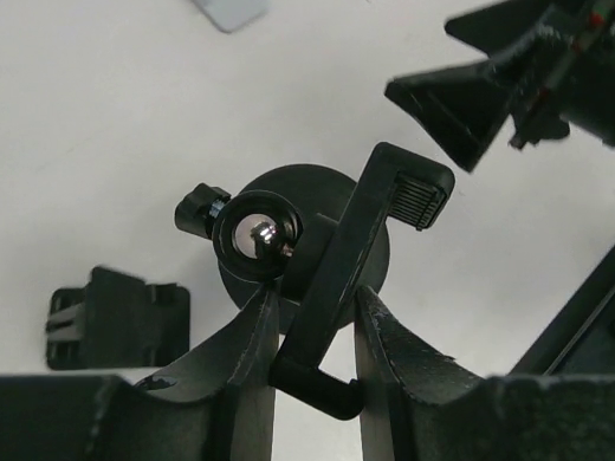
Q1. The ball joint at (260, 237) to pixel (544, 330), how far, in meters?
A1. 0.449

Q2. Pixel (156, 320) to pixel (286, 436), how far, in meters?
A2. 0.149

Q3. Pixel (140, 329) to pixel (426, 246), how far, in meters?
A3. 0.288

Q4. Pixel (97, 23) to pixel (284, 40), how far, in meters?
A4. 0.191

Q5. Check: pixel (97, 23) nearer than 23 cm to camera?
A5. no

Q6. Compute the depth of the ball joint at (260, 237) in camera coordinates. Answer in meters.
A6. 0.135

